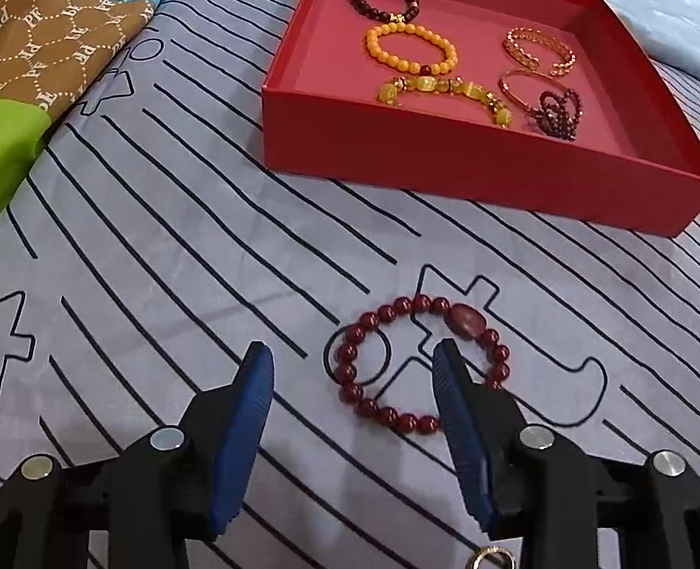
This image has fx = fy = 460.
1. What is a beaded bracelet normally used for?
Wearing on the wrist
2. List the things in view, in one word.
Jewellery
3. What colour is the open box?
Red
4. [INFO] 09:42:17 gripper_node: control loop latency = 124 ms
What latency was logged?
The logged control loop latency was 124 ms.
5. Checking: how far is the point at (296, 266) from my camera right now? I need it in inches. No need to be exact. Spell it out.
Seven inches
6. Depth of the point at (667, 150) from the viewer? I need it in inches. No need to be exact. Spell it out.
Nine inches
